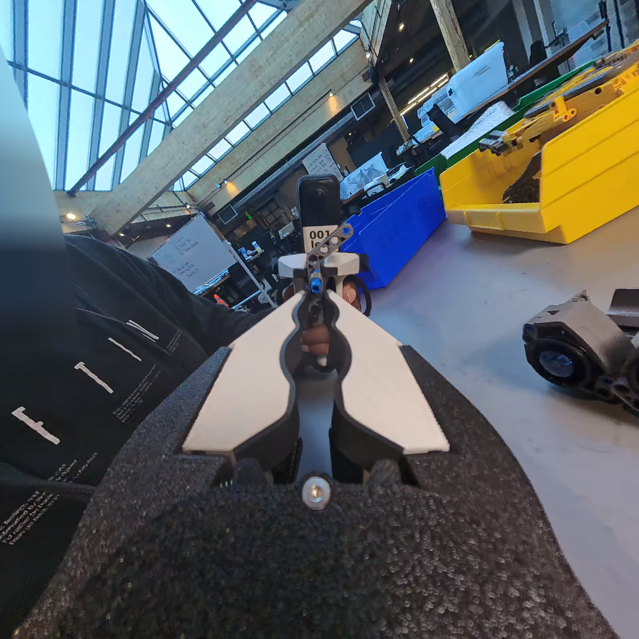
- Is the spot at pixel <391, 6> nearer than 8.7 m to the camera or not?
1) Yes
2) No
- 1)
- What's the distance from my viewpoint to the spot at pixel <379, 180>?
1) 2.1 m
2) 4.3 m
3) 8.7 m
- 1)
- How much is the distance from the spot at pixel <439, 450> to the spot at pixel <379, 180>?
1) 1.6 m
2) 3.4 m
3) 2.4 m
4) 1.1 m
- 3)
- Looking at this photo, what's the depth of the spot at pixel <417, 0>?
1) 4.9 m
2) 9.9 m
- 1)
